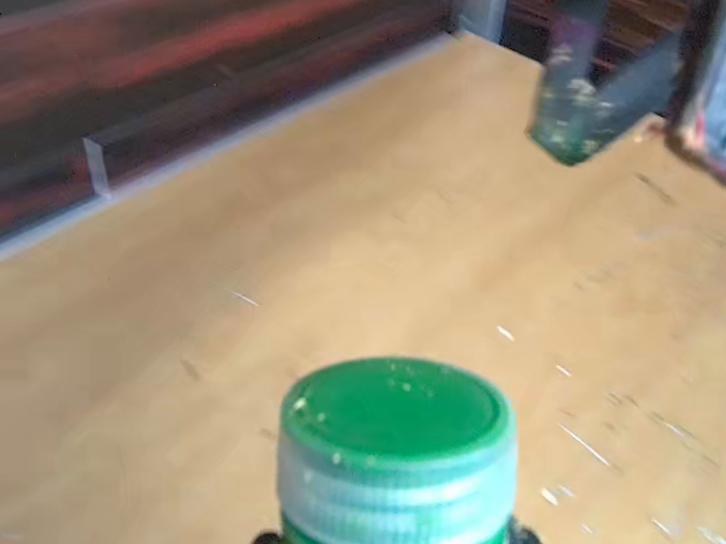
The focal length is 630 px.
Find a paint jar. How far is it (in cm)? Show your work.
Position in the image: (395, 431)
Opposite edges: (283, 543), (506, 543)
Apparent size = 506 - 283 = 223 px
True size: about 2.7 cm
Distance from the camera = focal length * true size / apparent size = 630 * 2.7 / 223 = 7.6 cm
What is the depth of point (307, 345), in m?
0.423
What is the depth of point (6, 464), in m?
0.347
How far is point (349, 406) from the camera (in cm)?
8.3
